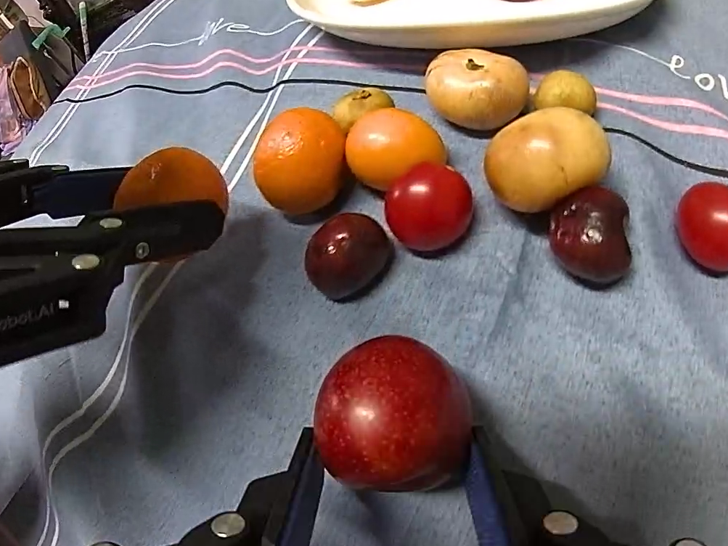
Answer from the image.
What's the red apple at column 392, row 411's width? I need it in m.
0.039 metres

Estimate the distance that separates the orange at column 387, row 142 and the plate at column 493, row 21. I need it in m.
0.079 metres

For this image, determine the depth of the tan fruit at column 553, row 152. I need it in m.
0.127 metres

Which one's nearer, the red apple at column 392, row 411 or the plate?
The red apple

